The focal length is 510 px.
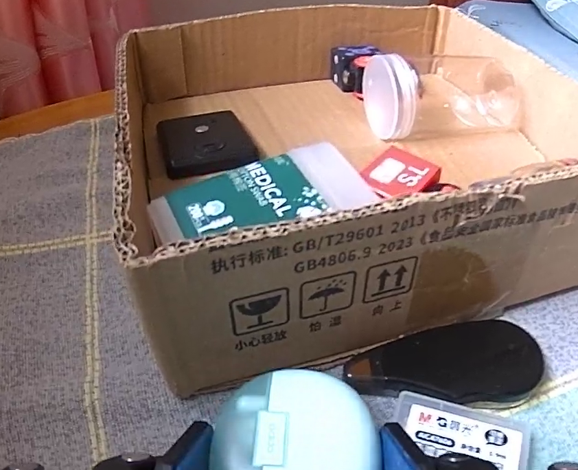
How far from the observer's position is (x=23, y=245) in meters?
0.262

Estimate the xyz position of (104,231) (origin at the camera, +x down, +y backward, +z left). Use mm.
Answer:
(-4, -275, 103)

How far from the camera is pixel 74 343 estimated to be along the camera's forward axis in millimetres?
215

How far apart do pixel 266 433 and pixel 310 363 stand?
0.073m

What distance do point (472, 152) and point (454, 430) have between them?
183 mm

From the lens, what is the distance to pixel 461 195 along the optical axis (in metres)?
0.168

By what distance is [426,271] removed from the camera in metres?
0.185

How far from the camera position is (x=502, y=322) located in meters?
0.209

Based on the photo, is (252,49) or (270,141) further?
(252,49)

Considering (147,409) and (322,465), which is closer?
(322,465)

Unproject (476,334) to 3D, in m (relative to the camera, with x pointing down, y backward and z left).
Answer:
(0.041, -0.204, -0.080)

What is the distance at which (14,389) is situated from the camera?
0.633 ft

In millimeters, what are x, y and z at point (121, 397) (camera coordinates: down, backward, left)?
(64, -192, 68)

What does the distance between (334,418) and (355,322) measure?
0.061 m

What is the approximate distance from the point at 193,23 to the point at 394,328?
0.257m

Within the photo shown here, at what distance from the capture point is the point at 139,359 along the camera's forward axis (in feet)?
0.688

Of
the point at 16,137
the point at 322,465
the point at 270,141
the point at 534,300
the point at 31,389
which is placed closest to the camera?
the point at 322,465

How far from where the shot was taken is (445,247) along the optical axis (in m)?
0.180

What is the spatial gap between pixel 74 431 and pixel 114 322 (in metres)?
0.057

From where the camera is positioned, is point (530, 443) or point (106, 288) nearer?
point (530, 443)

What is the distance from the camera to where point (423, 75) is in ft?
1.286

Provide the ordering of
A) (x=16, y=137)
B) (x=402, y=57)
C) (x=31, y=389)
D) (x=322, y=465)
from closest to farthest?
(x=322, y=465) → (x=31, y=389) → (x=402, y=57) → (x=16, y=137)
